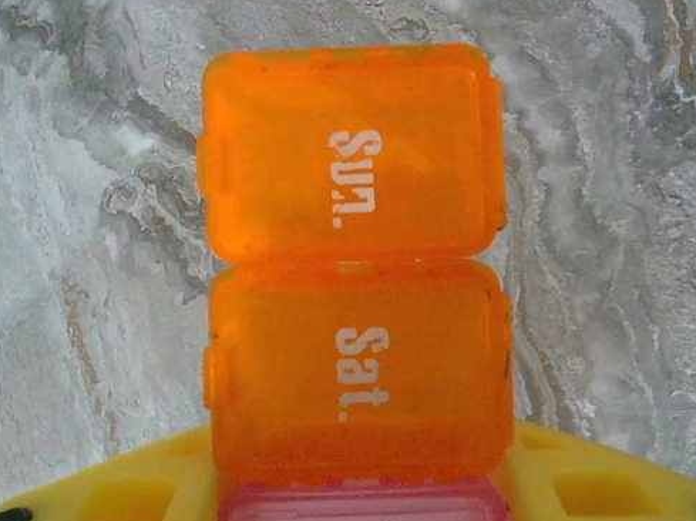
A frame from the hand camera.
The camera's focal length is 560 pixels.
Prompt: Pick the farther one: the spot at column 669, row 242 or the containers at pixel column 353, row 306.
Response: The spot at column 669, row 242.

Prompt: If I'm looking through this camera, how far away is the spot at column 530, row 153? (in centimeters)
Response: Roughly 22.3cm.

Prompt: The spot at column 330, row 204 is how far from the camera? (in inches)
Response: Roughly 2.8in.

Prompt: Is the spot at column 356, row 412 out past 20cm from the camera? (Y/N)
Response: N.

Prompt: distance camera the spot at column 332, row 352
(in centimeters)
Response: Roughly 7.2cm.

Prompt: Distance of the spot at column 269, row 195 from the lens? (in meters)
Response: Roughly 0.072m.

